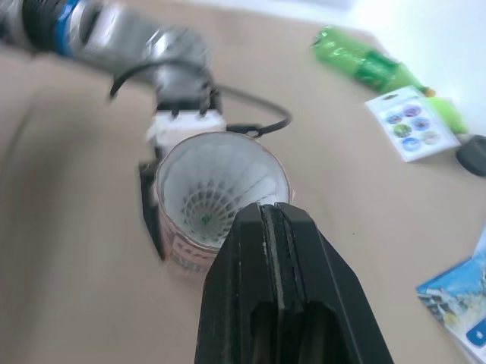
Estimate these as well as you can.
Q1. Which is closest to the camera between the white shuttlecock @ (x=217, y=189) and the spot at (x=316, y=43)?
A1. That would be the white shuttlecock @ (x=217, y=189).

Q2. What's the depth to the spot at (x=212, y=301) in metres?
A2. Roughly 0.061 meters from the viewpoint.

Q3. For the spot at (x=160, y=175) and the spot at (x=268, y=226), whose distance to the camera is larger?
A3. The spot at (x=160, y=175) is further away.

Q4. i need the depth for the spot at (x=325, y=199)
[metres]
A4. Looks like 0.353 meters.

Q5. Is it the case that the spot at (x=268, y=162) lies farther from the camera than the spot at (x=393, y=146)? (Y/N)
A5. N.

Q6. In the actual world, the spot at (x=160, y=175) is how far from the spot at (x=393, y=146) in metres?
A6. 0.416 meters

